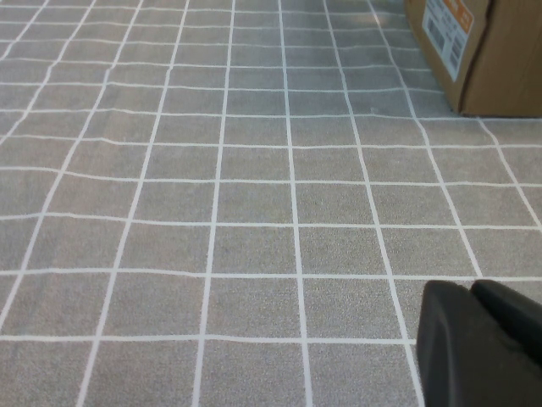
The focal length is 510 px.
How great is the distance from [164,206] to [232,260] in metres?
0.061

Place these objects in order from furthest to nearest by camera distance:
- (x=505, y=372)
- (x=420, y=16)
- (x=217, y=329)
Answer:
1. (x=420, y=16)
2. (x=217, y=329)
3. (x=505, y=372)

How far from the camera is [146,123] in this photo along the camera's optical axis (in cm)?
37.7

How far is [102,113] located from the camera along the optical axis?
0.385 meters

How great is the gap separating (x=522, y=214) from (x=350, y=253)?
0.114m

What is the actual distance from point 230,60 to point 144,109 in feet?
0.338

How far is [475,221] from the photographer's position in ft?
1.013

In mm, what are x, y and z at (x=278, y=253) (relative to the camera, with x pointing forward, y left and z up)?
(286, -6, -21)

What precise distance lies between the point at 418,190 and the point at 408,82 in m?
0.140

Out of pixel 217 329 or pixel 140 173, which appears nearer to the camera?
pixel 217 329

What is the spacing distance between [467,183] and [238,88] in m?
0.192

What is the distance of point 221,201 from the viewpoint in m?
0.317

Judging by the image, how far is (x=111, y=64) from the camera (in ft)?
1.449

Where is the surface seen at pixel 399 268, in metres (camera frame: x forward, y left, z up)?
(0.280, -0.071, -0.029)

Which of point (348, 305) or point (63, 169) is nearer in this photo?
point (348, 305)

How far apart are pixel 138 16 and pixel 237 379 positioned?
0.410 metres

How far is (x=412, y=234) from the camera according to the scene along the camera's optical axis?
0.300 meters

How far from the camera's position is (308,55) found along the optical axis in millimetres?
462

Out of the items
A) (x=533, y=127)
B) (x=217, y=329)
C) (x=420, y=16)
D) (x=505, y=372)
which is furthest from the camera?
(x=420, y=16)

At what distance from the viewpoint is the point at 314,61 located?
1.490 feet

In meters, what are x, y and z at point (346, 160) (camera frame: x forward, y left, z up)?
(0.350, -0.054, 0.037)

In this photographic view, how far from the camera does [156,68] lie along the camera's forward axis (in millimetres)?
437

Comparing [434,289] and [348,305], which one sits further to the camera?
[348,305]
